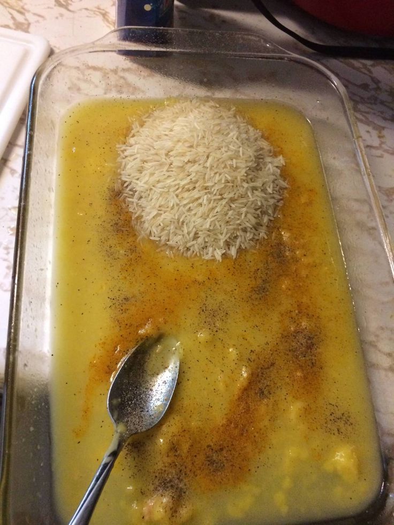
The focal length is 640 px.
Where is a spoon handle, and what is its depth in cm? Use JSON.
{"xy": [98, 483], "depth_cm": 35.0}
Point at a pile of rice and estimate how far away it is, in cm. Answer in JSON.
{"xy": [200, 179], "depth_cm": 46.1}
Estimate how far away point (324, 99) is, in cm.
51.4
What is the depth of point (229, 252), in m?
0.459
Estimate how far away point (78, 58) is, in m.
0.489
